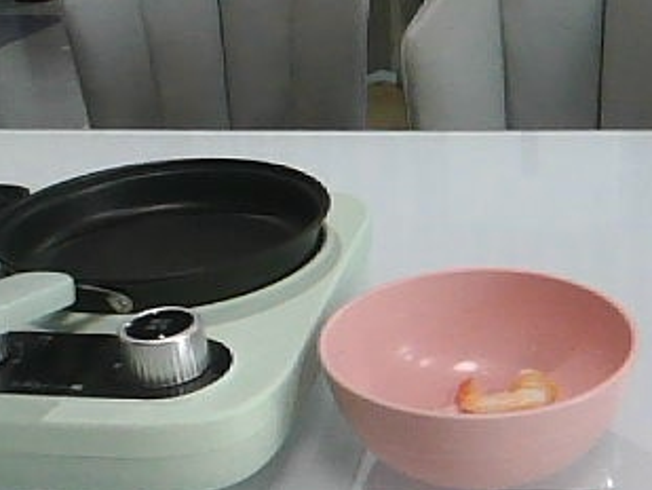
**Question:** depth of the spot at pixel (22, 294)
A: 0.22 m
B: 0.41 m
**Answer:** B: 0.41 m

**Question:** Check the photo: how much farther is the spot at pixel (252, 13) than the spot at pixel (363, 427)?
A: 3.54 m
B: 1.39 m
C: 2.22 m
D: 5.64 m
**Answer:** B: 1.39 m

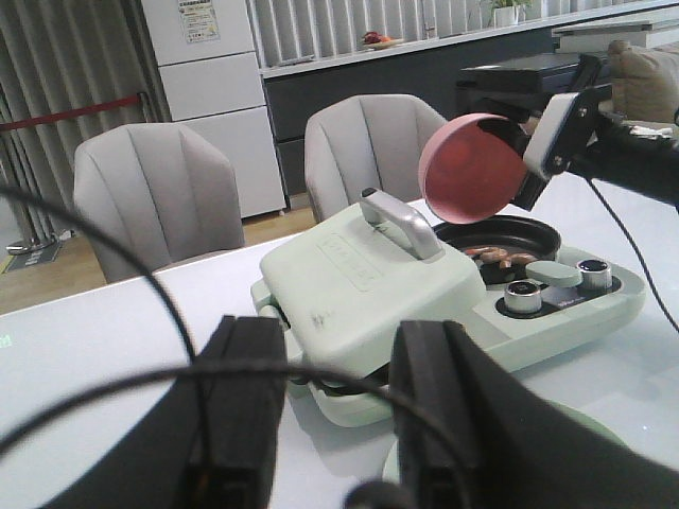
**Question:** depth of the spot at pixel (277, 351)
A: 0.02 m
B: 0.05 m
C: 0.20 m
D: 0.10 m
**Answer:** D: 0.10 m

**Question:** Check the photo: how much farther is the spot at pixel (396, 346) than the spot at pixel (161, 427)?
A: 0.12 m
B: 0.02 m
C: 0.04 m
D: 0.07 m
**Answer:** C: 0.04 m

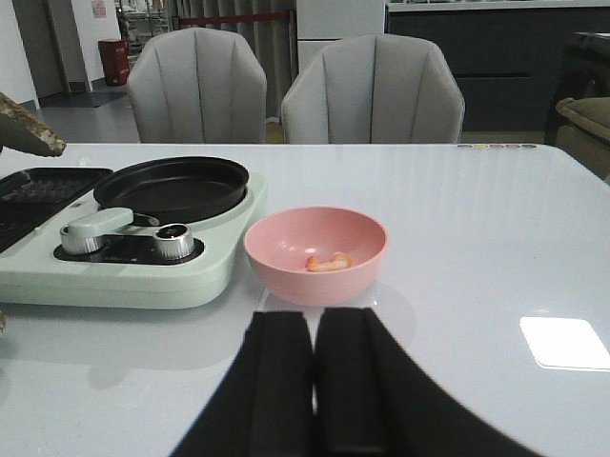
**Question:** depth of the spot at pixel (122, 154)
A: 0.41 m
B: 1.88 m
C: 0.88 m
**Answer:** C: 0.88 m

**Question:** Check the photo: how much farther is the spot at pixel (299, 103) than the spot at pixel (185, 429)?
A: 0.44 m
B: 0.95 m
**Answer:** B: 0.95 m

